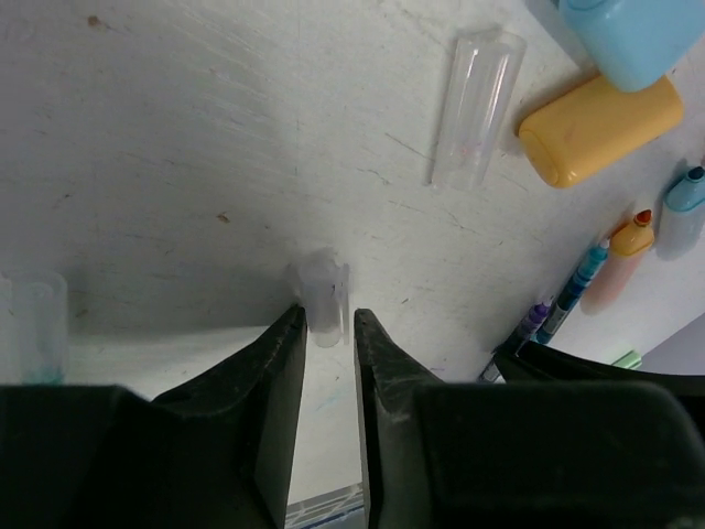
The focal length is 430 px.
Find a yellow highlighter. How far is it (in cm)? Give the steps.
Pixel: (590, 127)
Opposite edges: (581, 86), (620, 156)
Size in pixels = √((620 - 581)² + (156 - 86)²) = 80 px
Real size ≈ 2.3 cm
Depth = focal length × real size / size in pixels = 430 × 2.3 / 80 = 12.4 cm
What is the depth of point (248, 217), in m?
0.11
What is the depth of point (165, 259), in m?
0.11
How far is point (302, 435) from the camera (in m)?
0.24
